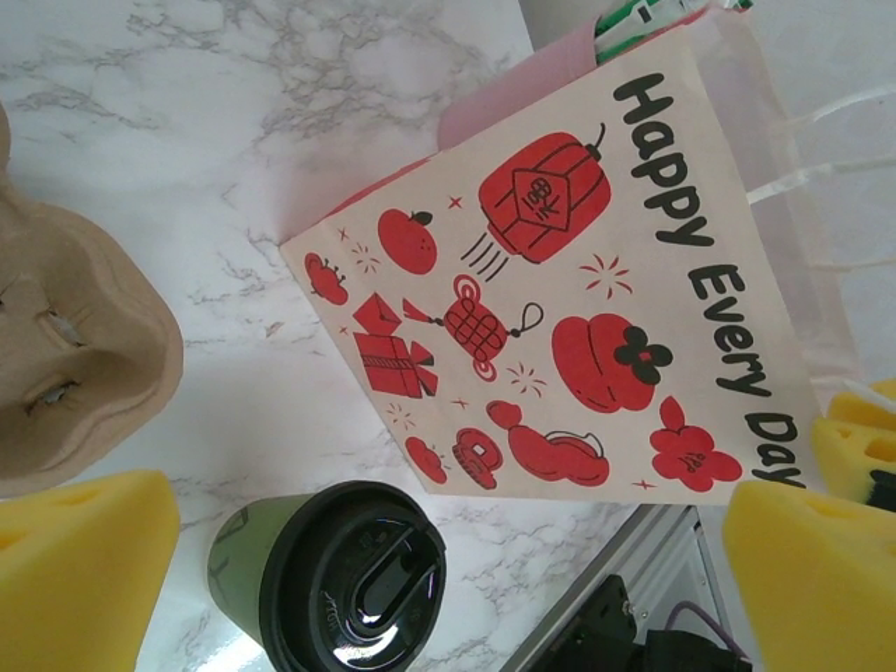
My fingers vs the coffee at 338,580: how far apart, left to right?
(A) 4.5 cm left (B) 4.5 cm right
A
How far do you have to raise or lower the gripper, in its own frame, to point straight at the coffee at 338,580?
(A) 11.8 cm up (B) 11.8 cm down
B
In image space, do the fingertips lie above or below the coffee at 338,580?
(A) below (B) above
B
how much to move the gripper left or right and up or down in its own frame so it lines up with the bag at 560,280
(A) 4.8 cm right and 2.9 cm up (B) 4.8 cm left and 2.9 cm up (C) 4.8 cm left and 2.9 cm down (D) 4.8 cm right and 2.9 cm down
D
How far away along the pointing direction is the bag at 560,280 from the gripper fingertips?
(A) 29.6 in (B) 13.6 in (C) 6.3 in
C
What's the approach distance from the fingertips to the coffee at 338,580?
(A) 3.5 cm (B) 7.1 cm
B
